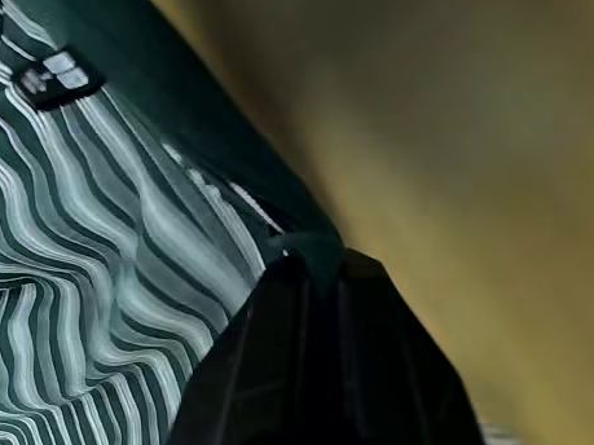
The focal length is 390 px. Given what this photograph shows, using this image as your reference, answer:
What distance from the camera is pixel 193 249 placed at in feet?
0.529

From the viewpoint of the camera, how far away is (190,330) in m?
0.167

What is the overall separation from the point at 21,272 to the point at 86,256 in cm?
4.9

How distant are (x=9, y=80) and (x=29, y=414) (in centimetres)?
17.5

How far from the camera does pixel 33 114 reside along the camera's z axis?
0.193 m

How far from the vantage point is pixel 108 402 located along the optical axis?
198 millimetres

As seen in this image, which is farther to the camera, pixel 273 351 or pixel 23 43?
pixel 23 43

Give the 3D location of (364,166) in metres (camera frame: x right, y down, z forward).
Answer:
(0.025, -0.021, 0.146)

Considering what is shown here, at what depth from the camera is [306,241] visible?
0.081m

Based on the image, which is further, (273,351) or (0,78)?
(0,78)

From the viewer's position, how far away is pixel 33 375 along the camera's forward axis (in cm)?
21.2

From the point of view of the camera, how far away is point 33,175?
197 millimetres

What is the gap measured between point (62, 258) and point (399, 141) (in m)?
0.171

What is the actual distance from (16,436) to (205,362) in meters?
0.240

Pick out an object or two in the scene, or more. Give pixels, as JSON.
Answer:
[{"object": "dark green hem", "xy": [189, 131]}]

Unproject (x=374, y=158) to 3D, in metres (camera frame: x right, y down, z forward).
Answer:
(0.029, -0.024, 0.144)

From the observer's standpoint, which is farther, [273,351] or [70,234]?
[70,234]

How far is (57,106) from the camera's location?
0.188 metres
